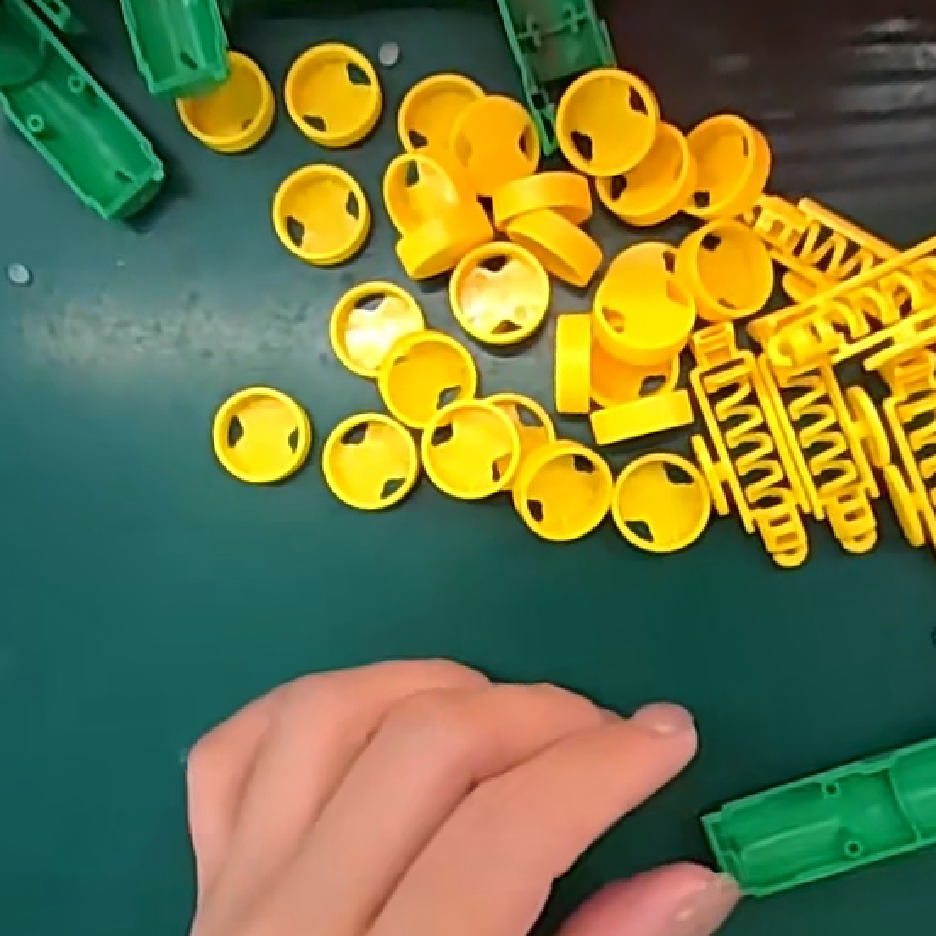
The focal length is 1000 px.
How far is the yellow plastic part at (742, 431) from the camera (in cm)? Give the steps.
Opposite edges: (706, 328), (794, 567)
True span ≈ 5.0 cm
Span in pixels = sqrt((794 - 706)^2 + (567 - 328)^2) = 255 px
Depth = focal length * true span / span in pixels = 1000 * 5.0 / 255 = 19.6 cm
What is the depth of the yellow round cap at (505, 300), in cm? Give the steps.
Opposite edges: (499, 241), (499, 346)
True span ≈ 2.1 cm
Span in pixels = 346 - 241 = 105 px
Depth = focal length * true span / span in pixels = 1000 * 2.1 / 105 = 20.0 cm
